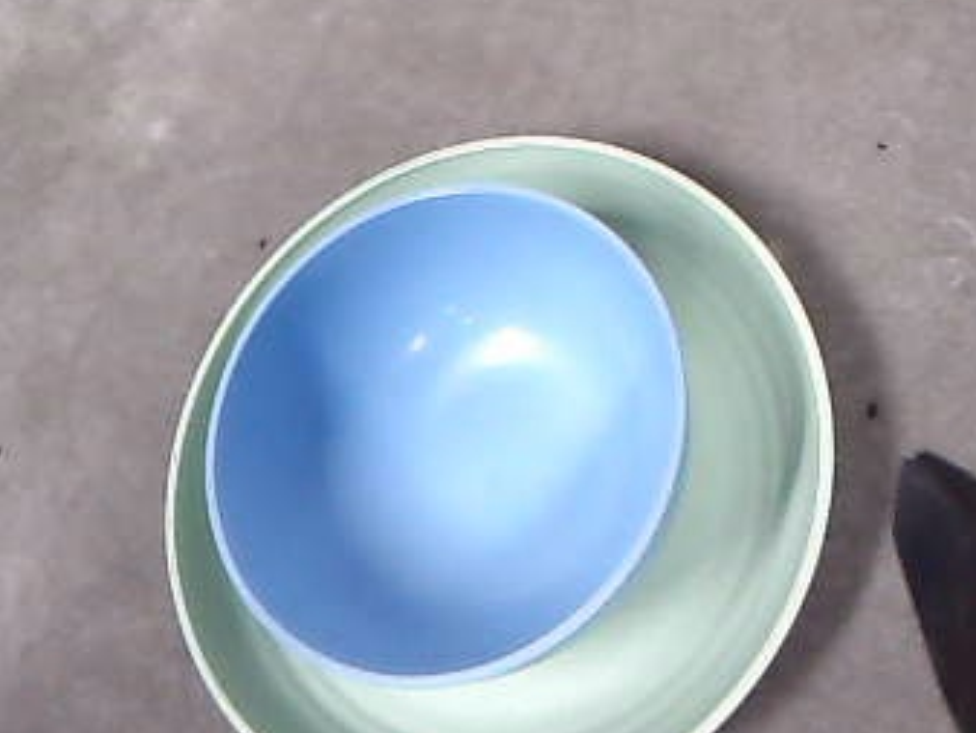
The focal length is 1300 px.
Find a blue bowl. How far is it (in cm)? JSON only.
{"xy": [453, 404], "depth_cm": 40.3}
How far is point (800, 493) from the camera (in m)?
0.338
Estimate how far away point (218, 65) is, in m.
0.518
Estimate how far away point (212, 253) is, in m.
0.472
